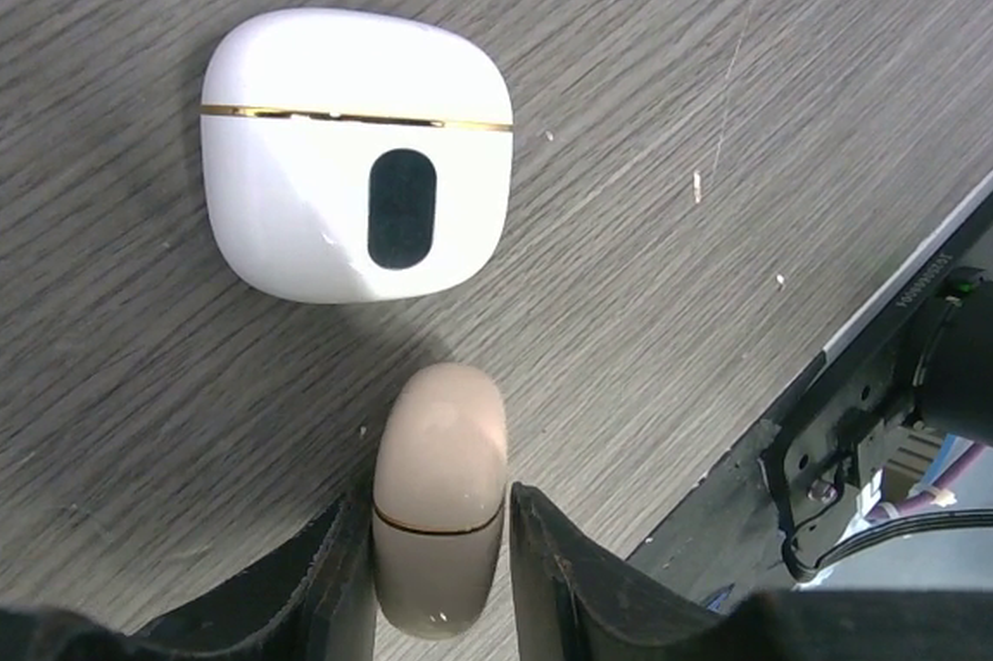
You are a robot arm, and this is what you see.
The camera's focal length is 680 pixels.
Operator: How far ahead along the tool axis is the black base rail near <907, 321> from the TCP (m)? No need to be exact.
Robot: 0.11 m
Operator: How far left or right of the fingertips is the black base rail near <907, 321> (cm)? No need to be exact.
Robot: 18 cm to the right
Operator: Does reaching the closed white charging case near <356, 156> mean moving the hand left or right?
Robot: left
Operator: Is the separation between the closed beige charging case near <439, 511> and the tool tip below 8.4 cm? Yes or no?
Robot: yes
